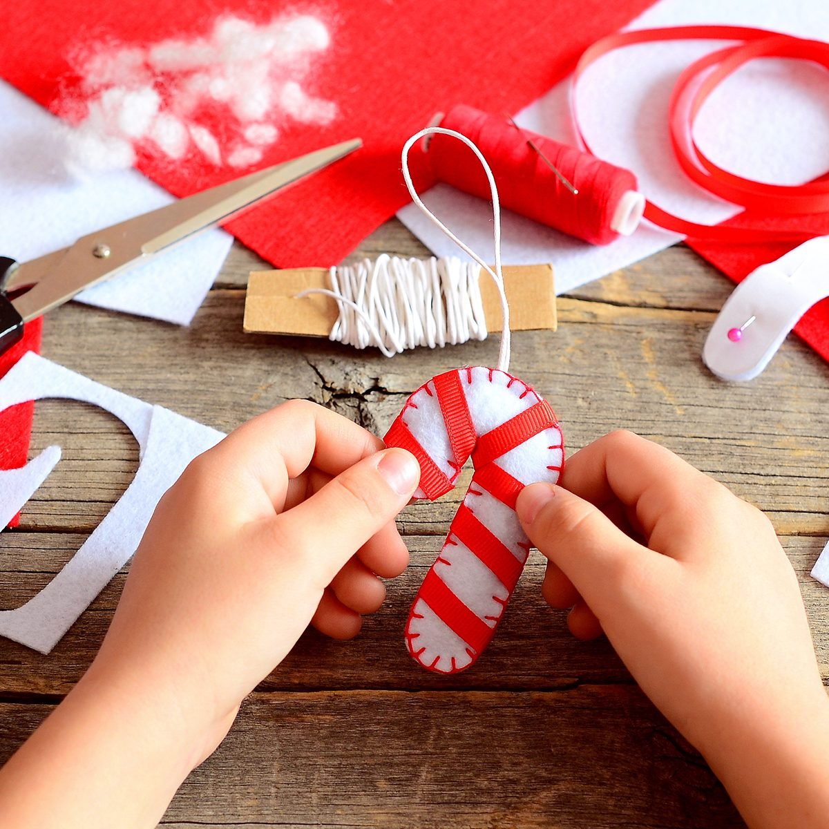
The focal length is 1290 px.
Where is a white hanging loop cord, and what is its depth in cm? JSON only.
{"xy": [457, 241], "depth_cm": 38.0}
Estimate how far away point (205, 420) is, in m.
0.41
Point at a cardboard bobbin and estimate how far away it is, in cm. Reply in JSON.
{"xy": [322, 309], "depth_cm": 41.3}
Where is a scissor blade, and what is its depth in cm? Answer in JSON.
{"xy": [150, 233], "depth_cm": 42.9}
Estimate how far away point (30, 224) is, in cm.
44.6
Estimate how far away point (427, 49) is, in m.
0.48
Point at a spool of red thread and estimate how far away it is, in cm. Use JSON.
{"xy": [535, 177], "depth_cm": 42.6}
